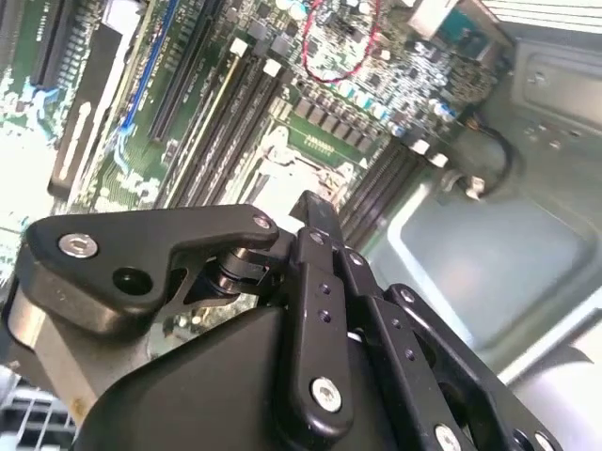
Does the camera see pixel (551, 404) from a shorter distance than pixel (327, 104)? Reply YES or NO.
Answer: YES.
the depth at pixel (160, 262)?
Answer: 7.5 centimetres.
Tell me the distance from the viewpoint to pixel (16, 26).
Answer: 18.1 centimetres.
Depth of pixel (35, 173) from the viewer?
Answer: 21.6 centimetres.
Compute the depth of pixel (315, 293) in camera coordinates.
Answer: 8.8 centimetres.
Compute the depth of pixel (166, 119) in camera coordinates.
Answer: 21.9 centimetres.
